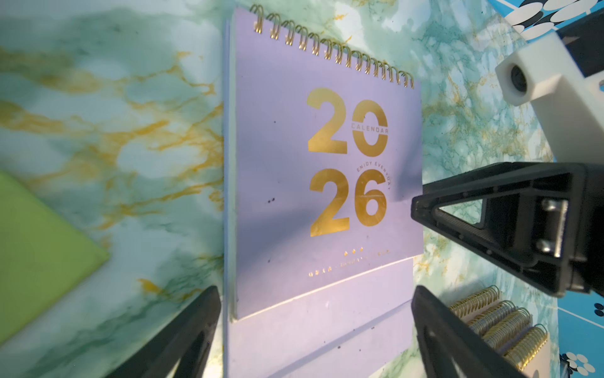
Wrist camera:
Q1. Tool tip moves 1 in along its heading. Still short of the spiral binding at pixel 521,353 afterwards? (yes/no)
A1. yes

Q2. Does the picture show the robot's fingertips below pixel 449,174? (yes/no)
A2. yes

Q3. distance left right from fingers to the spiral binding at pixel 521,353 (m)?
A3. 0.197 m right

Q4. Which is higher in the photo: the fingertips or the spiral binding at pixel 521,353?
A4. the fingertips

